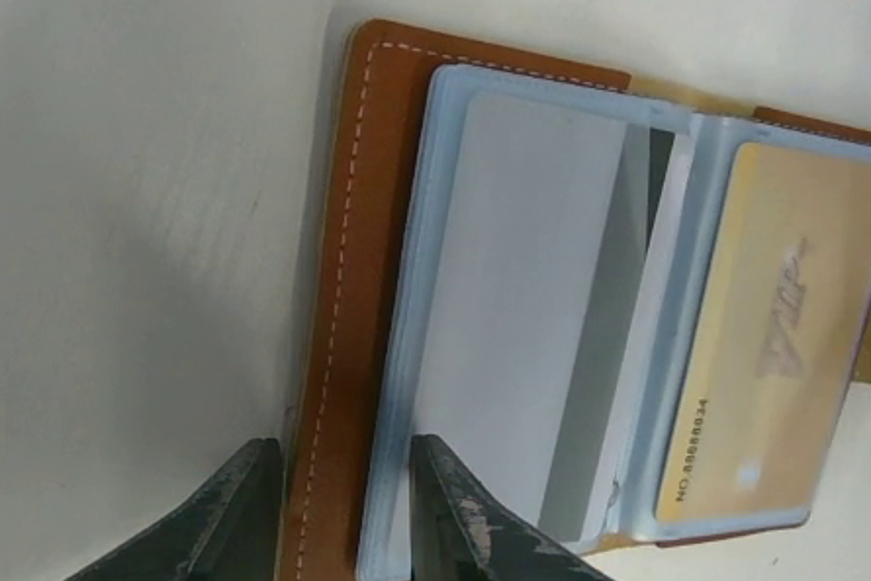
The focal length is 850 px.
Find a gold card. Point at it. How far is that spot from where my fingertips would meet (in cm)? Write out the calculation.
Where the fingertips would meet: at (337, 455), depth ≈ 14.9 cm
Gold card: at (809, 200), depth ≈ 17.8 cm
Forward = object depth - fingertip depth = 17.8 - 14.9 = 2.9 cm
Right of the fingertips ≈ 9.9 cm
Down from the fingertips ≈ -5.0 cm
Distance = √(forward² + right² + down²) = √(2.9² + 9.9² + (-5.0)²) = 11.5 cm
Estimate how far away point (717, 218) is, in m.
0.167
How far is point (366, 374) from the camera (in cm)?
14.2
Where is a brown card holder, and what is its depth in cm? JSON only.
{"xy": [394, 53], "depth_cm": 13.2}
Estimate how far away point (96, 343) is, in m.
0.126
